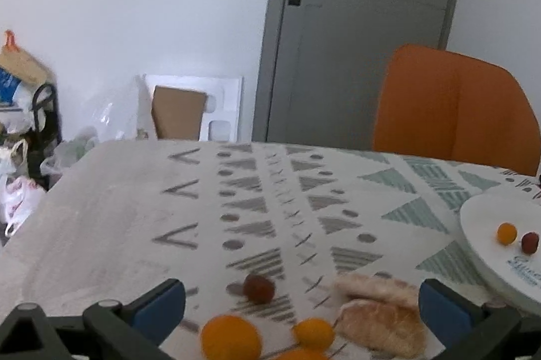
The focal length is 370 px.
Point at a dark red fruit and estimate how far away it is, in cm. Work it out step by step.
Pixel: (258, 289)
Edge pixels: (243, 282), (273, 297)
Size in pixels = sqrt((273 - 243)**2 + (297 - 282)**2) = 34 px
Actual size ~ 2.5 cm
Depth = focal length * actual size / size in pixels = 370 * 2.5 / 34 = 27.2 cm
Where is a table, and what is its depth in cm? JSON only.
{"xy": [117, 221], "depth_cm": 32.8}
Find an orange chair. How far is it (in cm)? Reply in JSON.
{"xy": [455, 110], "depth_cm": 83.0}
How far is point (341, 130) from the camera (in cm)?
182.1
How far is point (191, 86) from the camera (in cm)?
158.6
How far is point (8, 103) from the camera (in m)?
1.232
